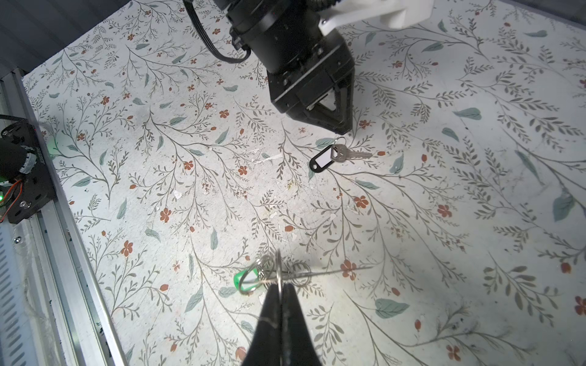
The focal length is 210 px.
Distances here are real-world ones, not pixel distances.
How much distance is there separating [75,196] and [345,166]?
417mm

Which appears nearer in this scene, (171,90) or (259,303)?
(259,303)

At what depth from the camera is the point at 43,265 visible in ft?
0.96

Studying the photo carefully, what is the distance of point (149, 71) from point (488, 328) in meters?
0.60

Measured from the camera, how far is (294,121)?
1.015 ft

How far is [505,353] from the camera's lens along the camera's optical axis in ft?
0.61

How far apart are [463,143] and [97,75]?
0.66 metres

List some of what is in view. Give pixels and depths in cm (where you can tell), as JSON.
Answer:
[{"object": "flower-printed desk", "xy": [444, 253], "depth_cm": 22.0}, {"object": "thin shiny metal keyring", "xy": [265, 260]}, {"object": "smooth black plastic tag", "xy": [320, 162], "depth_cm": 28.0}]

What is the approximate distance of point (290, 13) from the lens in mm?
145

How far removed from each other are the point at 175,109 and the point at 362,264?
363mm

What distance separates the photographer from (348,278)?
0.742 ft

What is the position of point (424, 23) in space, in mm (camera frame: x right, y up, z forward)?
(232, 235, 335)

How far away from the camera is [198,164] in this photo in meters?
0.31

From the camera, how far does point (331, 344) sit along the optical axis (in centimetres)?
20.8

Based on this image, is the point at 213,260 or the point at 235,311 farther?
the point at 213,260

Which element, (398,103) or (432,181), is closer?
(432,181)

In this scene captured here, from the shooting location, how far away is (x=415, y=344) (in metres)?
0.20

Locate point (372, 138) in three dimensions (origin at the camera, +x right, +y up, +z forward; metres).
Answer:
(0.123, 0.050, 0.279)
